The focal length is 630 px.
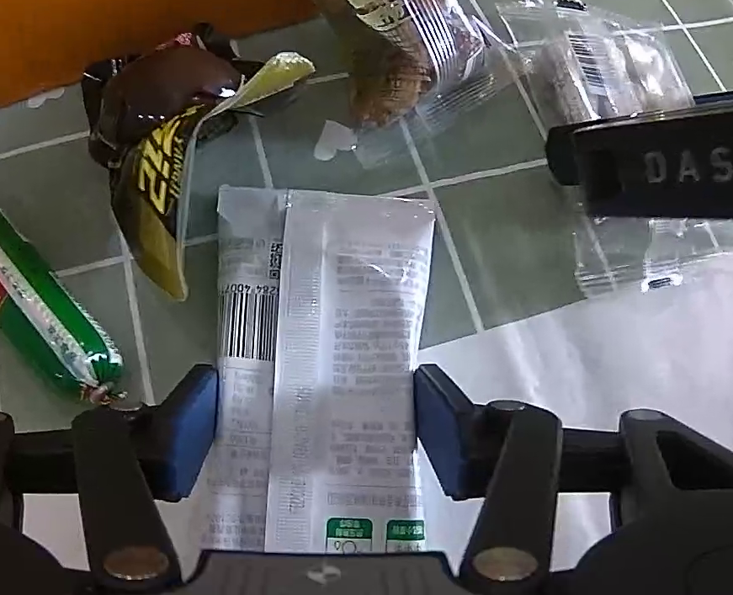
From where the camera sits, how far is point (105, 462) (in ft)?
0.27

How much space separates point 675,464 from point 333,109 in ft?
0.51

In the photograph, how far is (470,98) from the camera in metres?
0.21

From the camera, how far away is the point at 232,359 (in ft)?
0.51

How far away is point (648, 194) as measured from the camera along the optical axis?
123mm

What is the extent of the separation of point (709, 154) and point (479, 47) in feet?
0.33

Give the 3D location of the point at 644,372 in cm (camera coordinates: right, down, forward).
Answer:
(8.5, 2.4, 17.9)

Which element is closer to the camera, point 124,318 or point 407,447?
point 407,447

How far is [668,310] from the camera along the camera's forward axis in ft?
0.61

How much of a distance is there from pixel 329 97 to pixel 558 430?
145 mm

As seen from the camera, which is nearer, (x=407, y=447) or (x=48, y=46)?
(x=407, y=447)

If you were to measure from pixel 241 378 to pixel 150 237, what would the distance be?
0.140 feet

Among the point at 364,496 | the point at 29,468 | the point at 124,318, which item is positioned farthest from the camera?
the point at 124,318

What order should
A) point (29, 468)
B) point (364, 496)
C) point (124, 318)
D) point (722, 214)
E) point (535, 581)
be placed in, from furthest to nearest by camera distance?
point (124, 318), point (364, 496), point (722, 214), point (29, 468), point (535, 581)

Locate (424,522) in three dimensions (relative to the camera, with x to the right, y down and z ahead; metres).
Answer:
(0.015, 0.056, 0.150)

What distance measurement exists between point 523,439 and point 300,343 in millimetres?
77

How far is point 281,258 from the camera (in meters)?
0.17

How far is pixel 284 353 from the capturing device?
15.7 centimetres

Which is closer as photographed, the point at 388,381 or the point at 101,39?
the point at 388,381

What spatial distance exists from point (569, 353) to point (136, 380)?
0.12 m

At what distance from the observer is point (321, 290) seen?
0.16 meters

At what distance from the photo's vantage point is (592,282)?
18.7 cm

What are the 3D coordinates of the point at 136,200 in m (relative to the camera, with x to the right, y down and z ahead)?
(-0.058, -0.024, 0.152)
